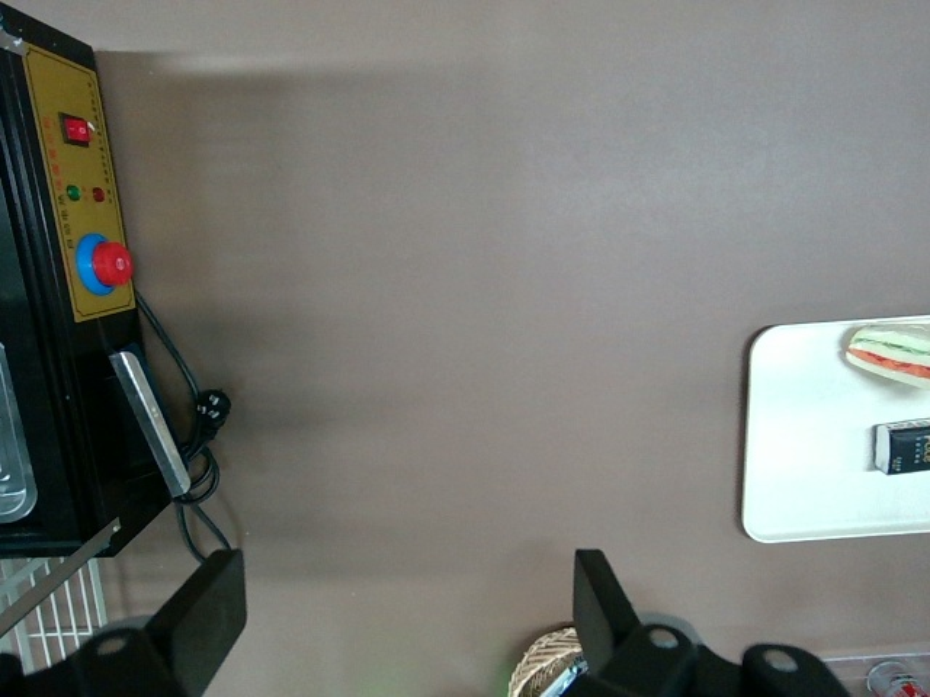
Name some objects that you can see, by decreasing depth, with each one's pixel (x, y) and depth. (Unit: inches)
1. white wire rack: [74, 610], 25.4 in
2. white tray: [813, 416], 24.2 in
3. sandwich: [900, 353], 21.8 in

